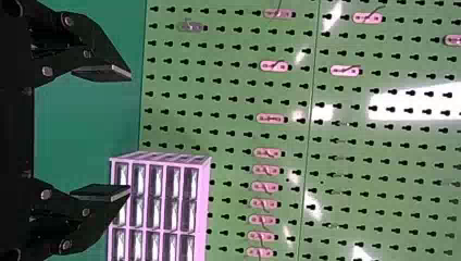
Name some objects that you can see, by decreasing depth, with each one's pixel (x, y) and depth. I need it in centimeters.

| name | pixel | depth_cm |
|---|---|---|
| pink pegboard hook | [254, 235] | 69.3 |
| pink pegboard hook | [256, 219] | 69.2 |
| pink pegboard hook | [258, 170] | 69.1 |
| pink pegboard hook | [257, 186] | 68.8 |
| pink pegboard hook | [266, 204] | 68.7 |
| pink pegboard hook | [261, 152] | 68.2 |
| pink pegboard hook | [262, 117] | 68.1 |
| pink pegboard hook | [269, 13] | 66.6 |
| pink pegboard hook | [277, 66] | 66.6 |
| green metal pegboard | [344, 114] | 66.5 |
| pink pegboard hook | [348, 71] | 65.7 |
| pink pegboard hook | [369, 19] | 65.1 |
| pink storage rack | [164, 218] | 55.1 |

